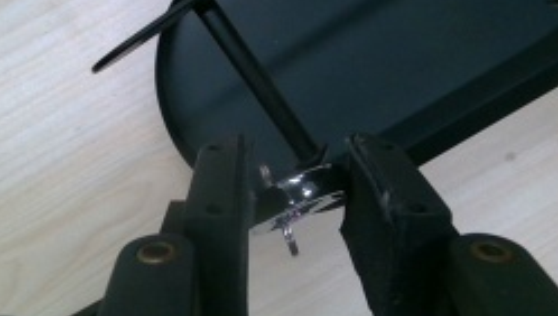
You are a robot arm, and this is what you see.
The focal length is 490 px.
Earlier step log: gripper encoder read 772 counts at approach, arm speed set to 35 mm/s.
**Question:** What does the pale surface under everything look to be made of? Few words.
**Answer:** Light wood or wood-effect laminate

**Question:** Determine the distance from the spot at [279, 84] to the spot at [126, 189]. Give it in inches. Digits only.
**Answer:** 4.3

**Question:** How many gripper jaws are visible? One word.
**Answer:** Two

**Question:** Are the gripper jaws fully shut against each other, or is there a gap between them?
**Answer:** There's a gap between the jaws, so they aren't fully shut against each other.

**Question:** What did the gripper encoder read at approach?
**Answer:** The gripper encoder read 772 counts at approach.

